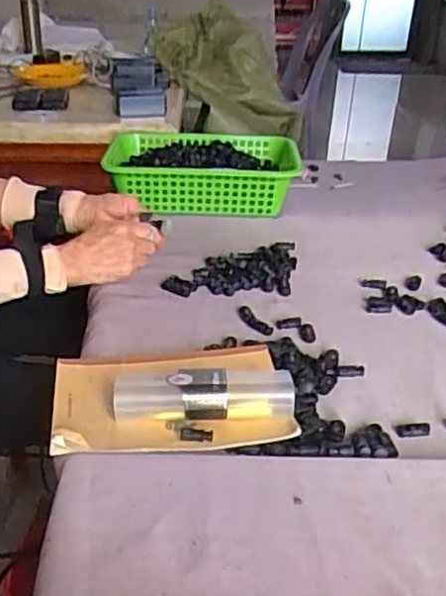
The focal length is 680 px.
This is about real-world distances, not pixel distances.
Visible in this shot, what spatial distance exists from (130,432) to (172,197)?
1.750 feet

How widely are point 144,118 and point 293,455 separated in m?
1.471

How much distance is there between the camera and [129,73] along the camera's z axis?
2277mm

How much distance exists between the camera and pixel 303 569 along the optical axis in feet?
1.451

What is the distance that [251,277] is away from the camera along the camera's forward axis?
0.875m

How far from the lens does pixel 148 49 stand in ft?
8.703

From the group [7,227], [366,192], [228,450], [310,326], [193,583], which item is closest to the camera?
[193,583]

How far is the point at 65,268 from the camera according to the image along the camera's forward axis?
0.822 metres

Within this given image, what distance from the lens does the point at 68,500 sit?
48.2 centimetres

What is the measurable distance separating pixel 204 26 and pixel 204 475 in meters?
2.194

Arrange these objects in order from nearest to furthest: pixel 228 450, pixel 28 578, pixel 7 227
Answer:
pixel 228 450, pixel 28 578, pixel 7 227

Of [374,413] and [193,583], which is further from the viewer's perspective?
[374,413]

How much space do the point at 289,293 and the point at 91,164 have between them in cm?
110.0

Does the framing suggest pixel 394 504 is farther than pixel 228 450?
No

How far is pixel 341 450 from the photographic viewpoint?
573 mm

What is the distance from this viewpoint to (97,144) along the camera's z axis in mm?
1774

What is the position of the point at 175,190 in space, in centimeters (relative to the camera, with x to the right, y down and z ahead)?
(-7.3, -15.9, 104.2)

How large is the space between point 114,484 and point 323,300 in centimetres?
42.7

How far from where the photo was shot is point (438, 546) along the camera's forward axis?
0.473 meters

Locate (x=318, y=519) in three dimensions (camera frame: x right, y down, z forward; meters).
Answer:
(0.069, 0.160, 0.485)

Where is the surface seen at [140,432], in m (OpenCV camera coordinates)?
(-0.072, 0.118, 0.585)

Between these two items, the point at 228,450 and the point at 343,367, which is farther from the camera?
the point at 343,367

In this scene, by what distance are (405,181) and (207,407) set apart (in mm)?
807
